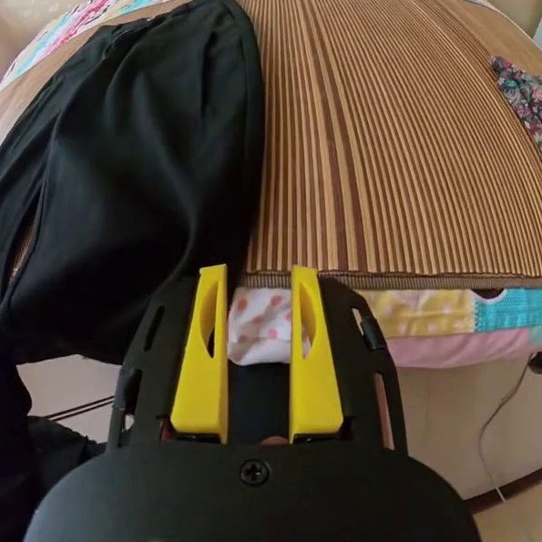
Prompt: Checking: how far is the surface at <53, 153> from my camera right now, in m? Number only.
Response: 0.230

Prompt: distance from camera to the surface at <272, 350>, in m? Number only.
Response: 0.204

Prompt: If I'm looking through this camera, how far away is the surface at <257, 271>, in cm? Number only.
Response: 20.3

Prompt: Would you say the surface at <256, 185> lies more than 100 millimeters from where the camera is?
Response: Yes

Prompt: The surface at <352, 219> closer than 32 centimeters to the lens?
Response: Yes

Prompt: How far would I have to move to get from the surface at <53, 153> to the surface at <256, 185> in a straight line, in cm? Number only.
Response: 27.3

